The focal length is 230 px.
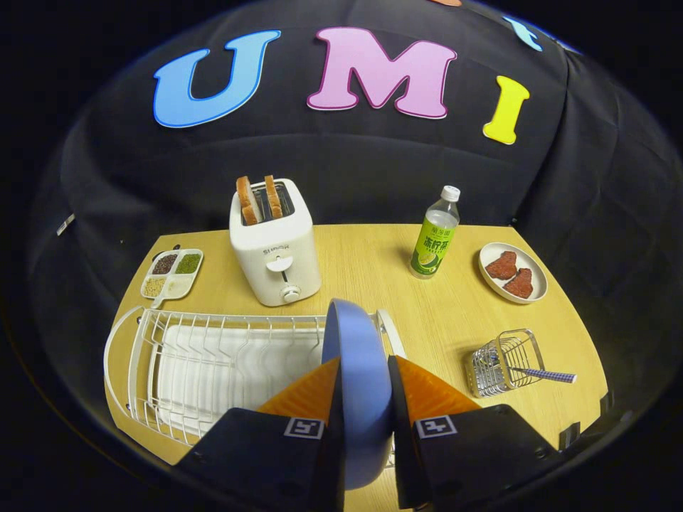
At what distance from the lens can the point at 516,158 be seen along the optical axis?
55.8 cm

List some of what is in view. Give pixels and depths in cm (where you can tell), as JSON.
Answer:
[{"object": "wooden table", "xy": [364, 270], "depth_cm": 46.8}, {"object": "white toaster", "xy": [273, 249], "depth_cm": 30.2}, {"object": "blue checked handle", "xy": [542, 375], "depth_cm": 18.1}, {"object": "small wire basket", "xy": [503, 363]}, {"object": "green-labelled bottle", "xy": [436, 235], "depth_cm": 36.7}, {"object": "white wire dish rack", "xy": [193, 363]}]

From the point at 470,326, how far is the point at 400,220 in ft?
1.414

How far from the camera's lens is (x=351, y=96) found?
1.277ft

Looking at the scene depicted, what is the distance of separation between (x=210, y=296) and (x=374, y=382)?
413mm

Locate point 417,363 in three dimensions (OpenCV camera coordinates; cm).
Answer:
(11.5, 19.1, 31.2)

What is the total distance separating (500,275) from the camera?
434 millimetres

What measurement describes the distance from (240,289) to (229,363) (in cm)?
16.8

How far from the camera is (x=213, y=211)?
22.00 inches

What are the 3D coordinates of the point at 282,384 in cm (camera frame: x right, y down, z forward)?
(-9.1, 20.5, 27.5)

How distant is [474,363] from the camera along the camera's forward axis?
27.9 cm

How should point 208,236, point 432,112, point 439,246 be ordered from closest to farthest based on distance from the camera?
1. point 439,246
2. point 432,112
3. point 208,236

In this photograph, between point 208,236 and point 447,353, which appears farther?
point 208,236

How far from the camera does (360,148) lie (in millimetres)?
497

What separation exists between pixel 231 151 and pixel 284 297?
0.399m

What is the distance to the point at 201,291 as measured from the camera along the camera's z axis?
40.9 centimetres

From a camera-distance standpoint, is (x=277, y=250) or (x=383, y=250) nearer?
(x=277, y=250)

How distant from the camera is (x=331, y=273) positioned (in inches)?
18.17
